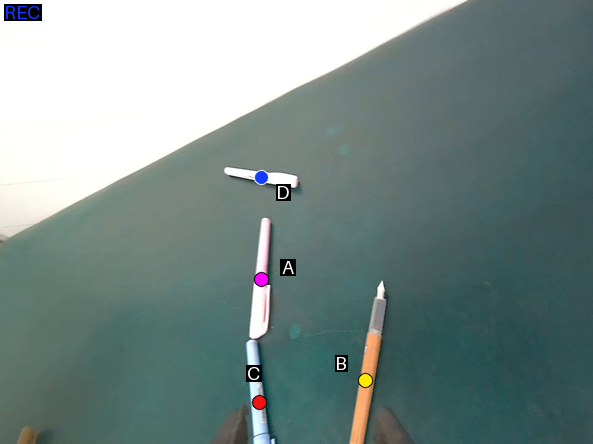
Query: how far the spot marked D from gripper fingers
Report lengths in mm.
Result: 349
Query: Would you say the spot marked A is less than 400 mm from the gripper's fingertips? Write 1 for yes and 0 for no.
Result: 1
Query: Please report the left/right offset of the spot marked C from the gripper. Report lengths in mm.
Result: 42 to the left
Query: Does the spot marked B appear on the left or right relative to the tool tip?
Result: right
